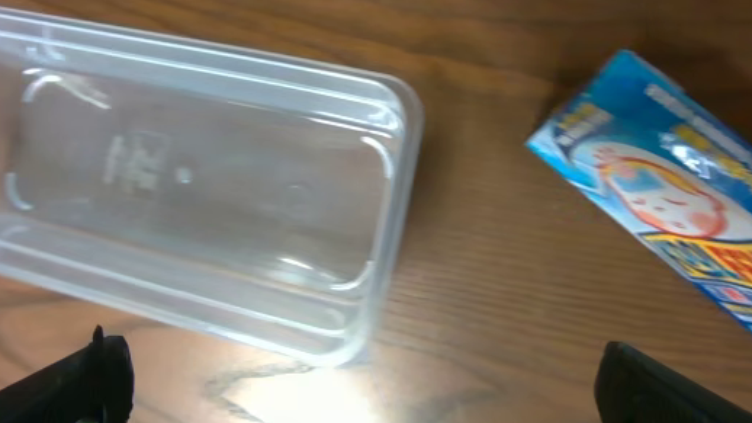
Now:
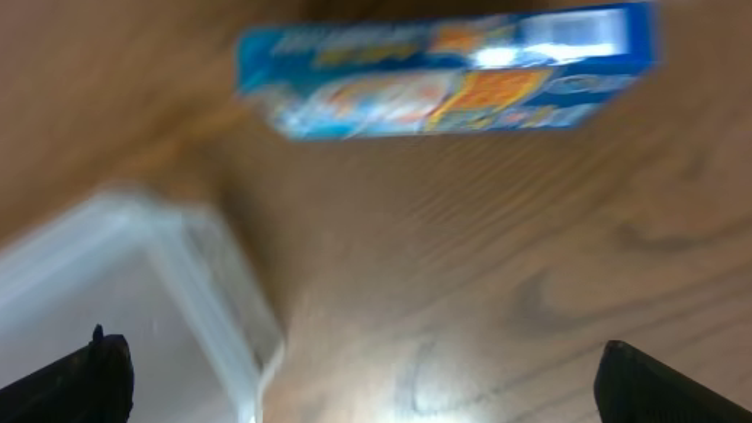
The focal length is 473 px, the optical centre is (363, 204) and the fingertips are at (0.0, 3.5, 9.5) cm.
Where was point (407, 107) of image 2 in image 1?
[664, 214]
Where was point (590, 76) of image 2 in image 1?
out of view
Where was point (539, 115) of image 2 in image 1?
out of view
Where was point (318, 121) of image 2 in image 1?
[572, 157]
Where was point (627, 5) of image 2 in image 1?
out of view
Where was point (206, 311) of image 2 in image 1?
[386, 232]
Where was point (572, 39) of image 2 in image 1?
out of view
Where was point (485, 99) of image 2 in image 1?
[737, 267]
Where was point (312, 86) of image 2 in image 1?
[618, 137]
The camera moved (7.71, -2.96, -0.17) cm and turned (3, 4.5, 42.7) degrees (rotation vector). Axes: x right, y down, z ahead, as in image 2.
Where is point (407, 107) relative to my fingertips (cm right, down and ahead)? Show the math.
Match in image 1: (664, 214)
Lens distortion: small
Without the rotation = (664, 214) rotated by (-3, -4.5, -42.7) degrees = (555, 52)
Parallax in x = 555 − 407 = 148 px
Pixels from centre = 555 − 363 = 192 px
Depth = (focal length × move right − pixels from centre × move ahead) / parallax = (473 × 7.71 − 192 × (-0.17)) / 148 = (3646.83 − (-32.64)) / 148 = 3679.47 / 148 = 24.9 cm
Right of the camera = (x − centre x) × depth / focal length = (407 − 363) × 24.9 / 473 = 2.3 cm
Down from the camera = (y − centre y) × depth / focal length = (107 − 204) × 24.9 / 473 = -5.1 cm
From the fingertips = (right, down, depth) − fingertips = (2.3, -5.1, 24.9) − (0.0, 3.5, 9.5) = (2.3, -8.6, 15.4) cm
Between the fingers? no
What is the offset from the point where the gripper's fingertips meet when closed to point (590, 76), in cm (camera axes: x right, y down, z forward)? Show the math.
Match in image 1: out of view, so can't triangulate
Depth ≈ 19.9 cm
Right of the camera = (x − centre x) × depth / focal length = (590 − 363) × 19.9 / 473 = 9.6 cm
Down from the camera = (y − centre y) × depth / focal length = (76 − 204) × 19.9 / 473 = -5.4 cm
From the fingertips = (right, down, depth) − fingertips = (9.6, -5.4, 19.9) − (0.0, 3.5, 9.5) = (9.6, -8.9, 10.4) cm
Between the fingers? no
